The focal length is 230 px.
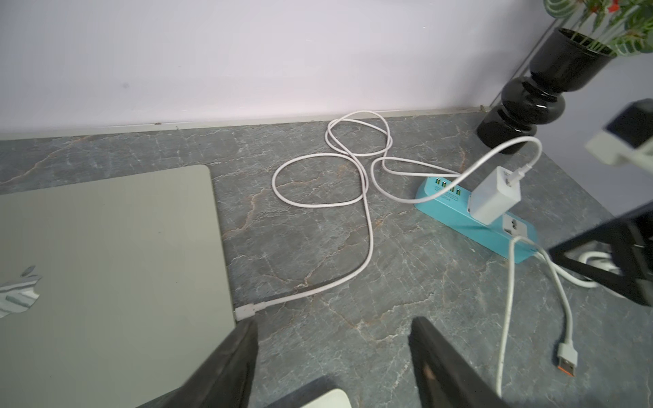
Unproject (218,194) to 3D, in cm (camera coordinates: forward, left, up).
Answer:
(28.5, 13.7, 0.8)

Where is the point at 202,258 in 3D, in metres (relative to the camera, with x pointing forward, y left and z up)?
(0.228, 0.126, -0.053)

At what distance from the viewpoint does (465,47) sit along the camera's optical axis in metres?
0.46

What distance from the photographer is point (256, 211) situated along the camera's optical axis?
28.1 cm

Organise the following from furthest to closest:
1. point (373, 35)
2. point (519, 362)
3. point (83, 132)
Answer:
point (373, 35) > point (83, 132) > point (519, 362)

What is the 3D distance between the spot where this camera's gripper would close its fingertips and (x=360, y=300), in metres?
0.16

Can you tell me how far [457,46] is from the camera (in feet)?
1.48

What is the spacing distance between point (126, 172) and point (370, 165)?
1.078ft

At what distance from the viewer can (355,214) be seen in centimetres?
30.9

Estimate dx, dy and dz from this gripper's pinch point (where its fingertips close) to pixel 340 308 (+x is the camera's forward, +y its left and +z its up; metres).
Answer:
(0.141, -0.013, -0.053)

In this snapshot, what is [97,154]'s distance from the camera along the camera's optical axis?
0.923ft

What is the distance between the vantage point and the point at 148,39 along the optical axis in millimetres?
281

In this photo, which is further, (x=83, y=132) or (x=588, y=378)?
(x=83, y=132)

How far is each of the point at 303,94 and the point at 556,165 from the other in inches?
21.43

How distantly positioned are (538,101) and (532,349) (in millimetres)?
371

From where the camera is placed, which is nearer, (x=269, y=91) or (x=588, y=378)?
(x=588, y=378)

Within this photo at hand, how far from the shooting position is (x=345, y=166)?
357 millimetres

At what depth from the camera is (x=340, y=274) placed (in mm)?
257

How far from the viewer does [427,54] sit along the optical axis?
439mm

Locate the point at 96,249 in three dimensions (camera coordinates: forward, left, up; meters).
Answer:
(0.211, 0.215, -0.042)

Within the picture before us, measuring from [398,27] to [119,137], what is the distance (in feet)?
1.46

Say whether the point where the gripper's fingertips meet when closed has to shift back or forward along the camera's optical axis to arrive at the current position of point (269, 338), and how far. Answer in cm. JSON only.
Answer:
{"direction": "forward", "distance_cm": 11.4}

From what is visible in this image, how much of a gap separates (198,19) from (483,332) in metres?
0.48

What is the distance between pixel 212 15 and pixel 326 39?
0.524 ft

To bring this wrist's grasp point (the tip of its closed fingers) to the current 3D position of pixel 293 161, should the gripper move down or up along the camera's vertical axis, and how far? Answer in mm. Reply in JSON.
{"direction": "up", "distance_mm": 105}

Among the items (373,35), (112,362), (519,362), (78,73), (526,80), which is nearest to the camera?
(112,362)

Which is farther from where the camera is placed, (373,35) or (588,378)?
(373,35)
